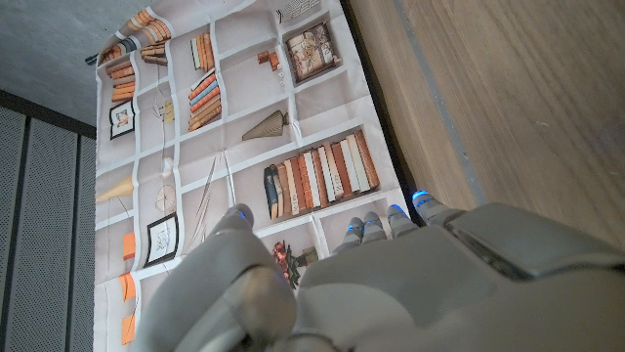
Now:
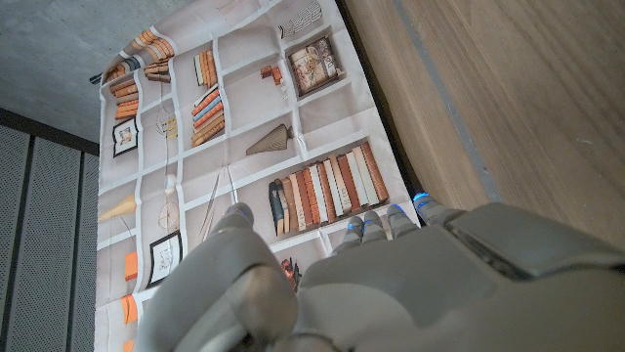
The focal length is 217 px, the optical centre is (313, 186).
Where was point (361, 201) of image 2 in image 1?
[353, 188]
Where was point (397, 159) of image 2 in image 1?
[389, 147]
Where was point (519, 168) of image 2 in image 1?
[492, 152]
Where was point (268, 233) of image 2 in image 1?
[262, 217]
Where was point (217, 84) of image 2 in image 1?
[214, 68]
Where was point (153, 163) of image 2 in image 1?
[150, 146]
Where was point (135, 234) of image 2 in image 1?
[132, 215]
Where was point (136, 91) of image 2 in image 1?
[132, 73]
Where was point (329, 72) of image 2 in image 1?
[326, 59]
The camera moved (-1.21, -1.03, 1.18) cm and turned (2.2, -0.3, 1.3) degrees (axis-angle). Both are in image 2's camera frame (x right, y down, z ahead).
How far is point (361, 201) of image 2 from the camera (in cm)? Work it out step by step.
In image 1: (353, 188)
Lens distortion: small
Without the rotation = (353, 188) rotated by (-2.2, 0.3, -1.3) degrees = (354, 195)
Shift in x = 354 - 361 = -7 px, too small to triangulate
Depth ≈ 44.8 cm
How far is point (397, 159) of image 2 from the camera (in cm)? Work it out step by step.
In image 1: (389, 147)
Lens distortion: small
Without the rotation = (389, 147) rotated by (-2.2, 0.3, -1.3) degrees = (389, 154)
Shift in x = 389 - 397 = -8 px, too small to triangulate
Depth ≈ 48.2 cm
